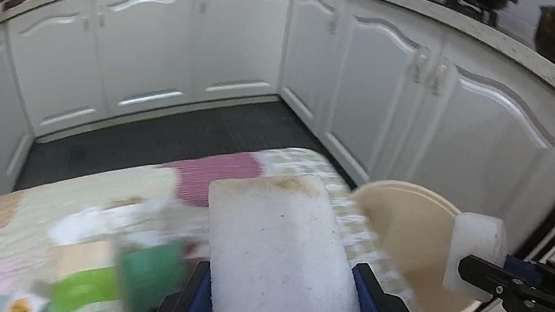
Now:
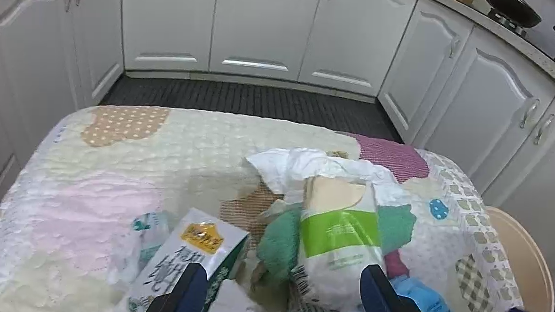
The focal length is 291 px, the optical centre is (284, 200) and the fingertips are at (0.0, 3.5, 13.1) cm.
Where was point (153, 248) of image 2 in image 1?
out of view
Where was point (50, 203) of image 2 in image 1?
out of view
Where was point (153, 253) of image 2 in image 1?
out of view
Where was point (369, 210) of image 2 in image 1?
[101, 267]
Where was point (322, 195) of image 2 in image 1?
[66, 262]
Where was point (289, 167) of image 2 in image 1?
[76, 232]
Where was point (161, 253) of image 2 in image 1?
out of view
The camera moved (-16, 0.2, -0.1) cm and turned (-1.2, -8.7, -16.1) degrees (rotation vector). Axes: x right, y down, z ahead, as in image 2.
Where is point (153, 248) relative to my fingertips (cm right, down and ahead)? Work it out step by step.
Match in image 1: out of view, so can't triangulate
Depth ≈ 18.5 cm
Right of the camera ≈ -9.0 cm
Down from the camera ≈ 3.4 cm
Offset = (right, down, depth) - fingertips = (-9.0, 3.4, 18.5) - (0.0, 3.5, 13.1) = (-9.0, -0.1, 5.4) cm
Would closing now pinch that exact spot? no
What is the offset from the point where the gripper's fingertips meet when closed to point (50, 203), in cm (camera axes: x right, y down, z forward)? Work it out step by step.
Match in image 1: out of view, so can't triangulate
Depth ≈ 21.7 cm
Right of the camera ≈ -22.9 cm
Down from the camera ≈ 0.3 cm
Offset = (right, down, depth) - fingertips = (-22.9, 0.3, 21.7) - (0.0, 3.5, 13.1) = (-22.9, -3.2, 8.6) cm
Would closing now pinch that exact spot? no
